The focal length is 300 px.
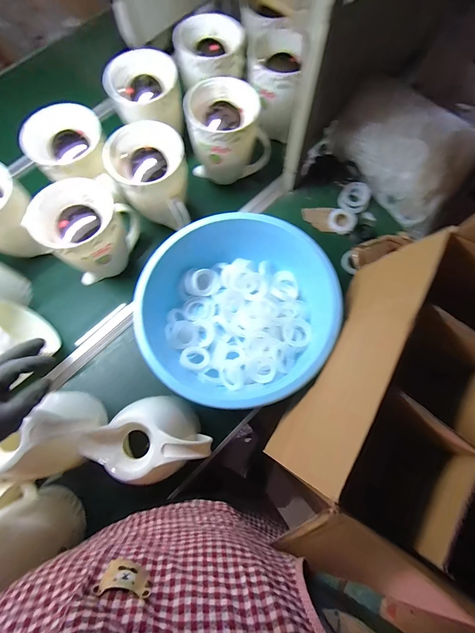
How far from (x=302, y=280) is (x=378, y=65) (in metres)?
0.670

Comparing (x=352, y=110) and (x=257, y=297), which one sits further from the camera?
(x=352, y=110)

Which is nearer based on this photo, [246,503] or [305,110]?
[305,110]

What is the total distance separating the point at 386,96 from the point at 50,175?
76.4 centimetres

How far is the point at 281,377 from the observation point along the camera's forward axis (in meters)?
0.572

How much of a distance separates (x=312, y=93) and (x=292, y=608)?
0.701 m

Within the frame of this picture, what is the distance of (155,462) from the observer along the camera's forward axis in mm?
419

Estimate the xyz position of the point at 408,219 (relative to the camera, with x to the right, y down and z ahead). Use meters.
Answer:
(0.409, -0.231, 0.705)

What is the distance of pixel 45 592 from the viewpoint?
0.246 m

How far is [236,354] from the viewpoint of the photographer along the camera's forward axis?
61.5 cm

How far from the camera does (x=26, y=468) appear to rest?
0.478m

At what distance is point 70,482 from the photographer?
25.16 inches

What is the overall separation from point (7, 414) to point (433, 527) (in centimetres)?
51.1

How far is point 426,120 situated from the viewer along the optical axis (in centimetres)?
64.5

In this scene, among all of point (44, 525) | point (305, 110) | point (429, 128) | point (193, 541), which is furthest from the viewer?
point (429, 128)

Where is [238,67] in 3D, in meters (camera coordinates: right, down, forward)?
(0.002, -0.626, 0.742)

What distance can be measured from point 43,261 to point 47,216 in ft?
0.620

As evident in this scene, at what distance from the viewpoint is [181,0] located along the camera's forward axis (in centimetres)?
81.4

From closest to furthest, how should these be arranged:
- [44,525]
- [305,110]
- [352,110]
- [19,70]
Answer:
[44,525] < [305,110] < [352,110] < [19,70]

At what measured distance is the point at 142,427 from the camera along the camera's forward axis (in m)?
0.447

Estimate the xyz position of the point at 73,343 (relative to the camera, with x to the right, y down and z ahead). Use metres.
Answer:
(-0.366, 0.061, 0.658)

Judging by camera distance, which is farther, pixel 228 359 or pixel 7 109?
pixel 7 109

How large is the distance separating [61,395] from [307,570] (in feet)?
1.672
